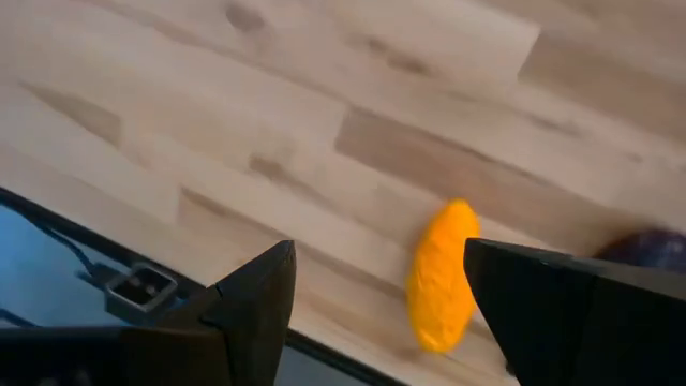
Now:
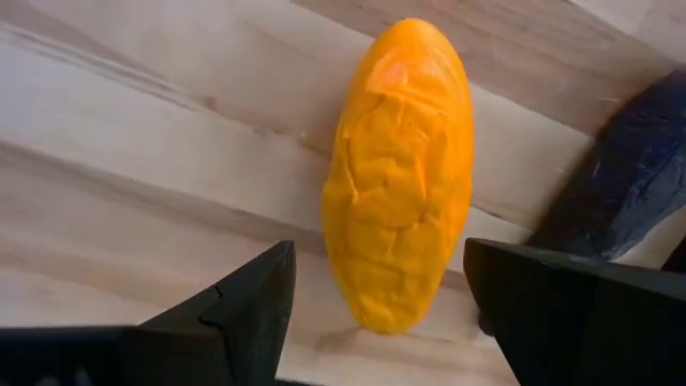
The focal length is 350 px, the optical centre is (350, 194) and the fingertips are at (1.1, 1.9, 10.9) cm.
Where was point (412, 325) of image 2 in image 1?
[446, 351]
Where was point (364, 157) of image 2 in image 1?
[423, 268]
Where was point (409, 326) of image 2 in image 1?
[445, 351]
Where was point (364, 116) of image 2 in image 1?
[425, 251]
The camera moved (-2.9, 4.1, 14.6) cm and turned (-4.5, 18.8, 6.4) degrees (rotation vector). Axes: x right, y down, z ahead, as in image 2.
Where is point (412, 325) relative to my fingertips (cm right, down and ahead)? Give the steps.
In image 1: (446, 351)
Lens distortion: small
Corrected for the turn = (446, 351) rotated by (4.5, -18.8, -6.4) degrees = (342, 309)
Parallax in x = 342 − 412 = -70 px
Pixels from centre = 342 − 350 = -8 px
Depth = (focal length × move right − pixels from centre × move ahead) / parallax = (350 × (-2.9) − (-8) × 14.6) / (-70) = (-1015 − (-116.8)) / (-70) = -898.2 / (-70) = 12.8 cm
Right of the camera = (x − centre x) × depth / focal length = (412 − 350) × 12.8 / 350 = 2.3 cm
Down from the camera = (y − centre y) × depth / focal length = (325 − 194) × 12.8 / 350 = 4.8 cm
From the fingertips = (right, down, depth) − fingertips = (2.3, 4.8, 12.8) − (1.1, 1.9, 10.9) = (1.2, 2.9, 1.9) cm
Would closing now pinch that exact spot? no
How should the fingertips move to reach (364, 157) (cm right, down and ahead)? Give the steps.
In image 1: (423, 268)
Lens distortion: small
Corrected for the turn = (423, 268) rotated by (4.5, -18.8, -6.4) degrees = (313, 237)
Parallax in y = 237 − 157 = 80 px
Pixels from centre = 237 − 194 = 43 px
Depth = (focal length × move down − pixels from centre × move ahead) / parallax = (350 × 4.1 − 43 × 14.6) / 80 = (1435 − 627.8) / 80 = 807.2 / 80 = 10.1 cm
Right of the camera = (x − centre x) × depth / focal length = (364 − 350) × 10.1 / 350 = 0.4 cm
Down from the camera = (y − centre y) × depth / focal length = (157 − 194) × 10.1 / 350 = -1.1 cm
From the fingertips = (right, down, depth) − fingertips = (0.4, -1.1, 10.1) − (1.1, 1.9, 10.9) = (-0.7, -3.0, -0.8) cm
Would closing now pinch that exact spot? no
